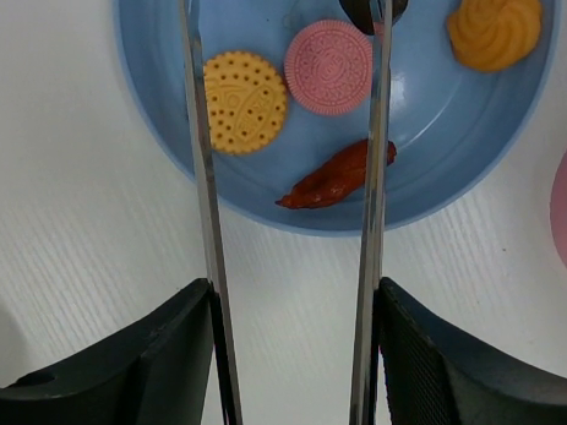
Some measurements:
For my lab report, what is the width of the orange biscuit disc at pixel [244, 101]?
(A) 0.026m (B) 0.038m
(B) 0.038m

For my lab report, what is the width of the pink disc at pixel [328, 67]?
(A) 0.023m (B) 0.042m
(B) 0.042m

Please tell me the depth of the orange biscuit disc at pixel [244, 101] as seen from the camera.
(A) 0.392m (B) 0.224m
(B) 0.224m

